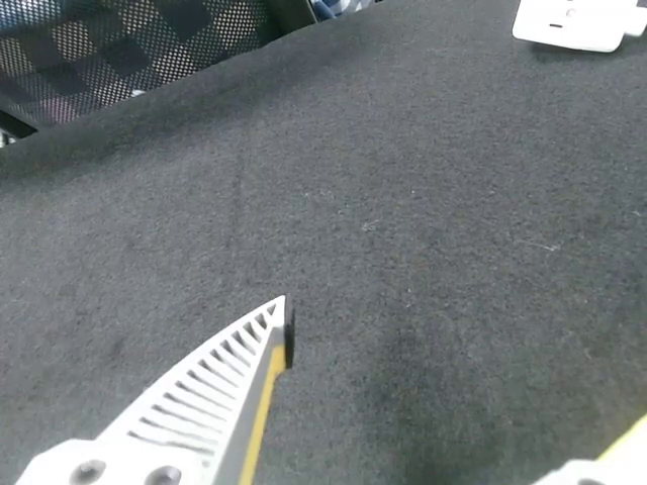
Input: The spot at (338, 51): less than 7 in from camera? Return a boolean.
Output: false
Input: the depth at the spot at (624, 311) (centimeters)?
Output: 14.1 cm
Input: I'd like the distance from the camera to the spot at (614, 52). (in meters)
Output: 0.223 m
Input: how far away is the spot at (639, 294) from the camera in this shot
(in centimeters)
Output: 14.3 cm
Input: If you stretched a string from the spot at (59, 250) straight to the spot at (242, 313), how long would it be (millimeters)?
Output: 147 mm
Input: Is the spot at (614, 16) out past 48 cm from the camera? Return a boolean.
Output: false
